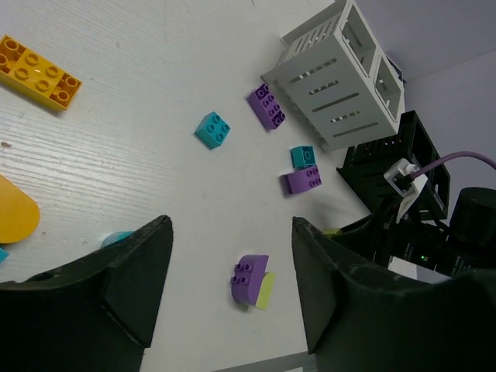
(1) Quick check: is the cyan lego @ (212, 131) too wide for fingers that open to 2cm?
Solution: Yep.
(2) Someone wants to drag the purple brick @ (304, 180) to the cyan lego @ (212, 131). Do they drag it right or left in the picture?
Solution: Left.
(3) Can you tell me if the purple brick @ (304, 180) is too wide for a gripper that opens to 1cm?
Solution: Yep.
